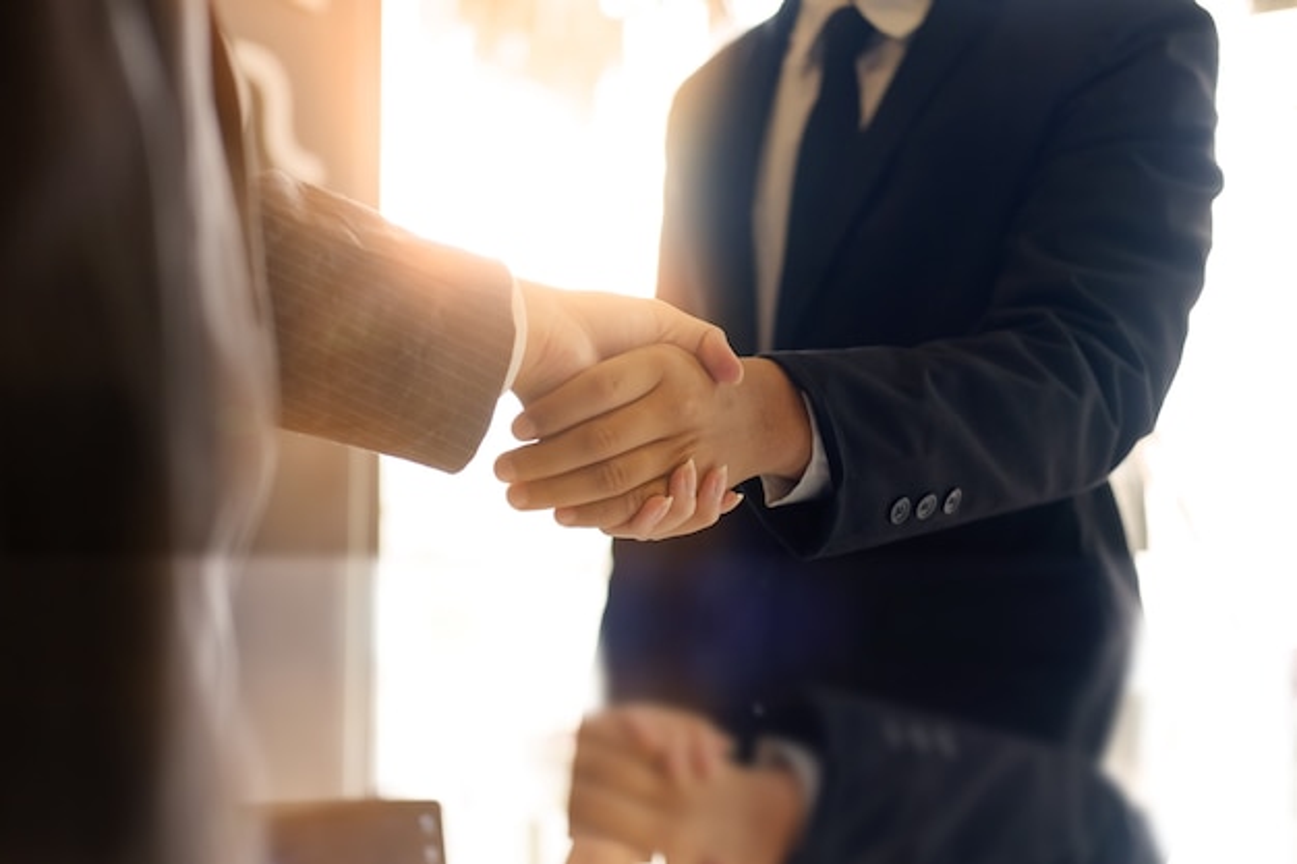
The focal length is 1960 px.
the white shirt cuff seen at x=516, y=338 observed depth - 44.3 in.
